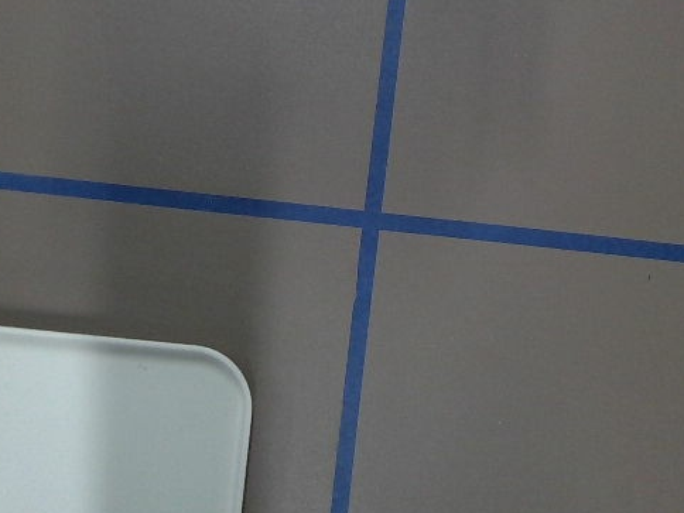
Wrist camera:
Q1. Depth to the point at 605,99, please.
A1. roughly 14.7 in

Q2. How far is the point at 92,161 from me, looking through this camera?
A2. roughly 14.6 in

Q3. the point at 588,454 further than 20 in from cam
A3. no

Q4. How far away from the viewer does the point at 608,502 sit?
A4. roughly 15.2 in

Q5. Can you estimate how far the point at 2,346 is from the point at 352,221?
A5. roughly 8.3 in

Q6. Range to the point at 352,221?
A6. roughly 14.7 in

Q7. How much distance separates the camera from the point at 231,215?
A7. roughly 14.7 in

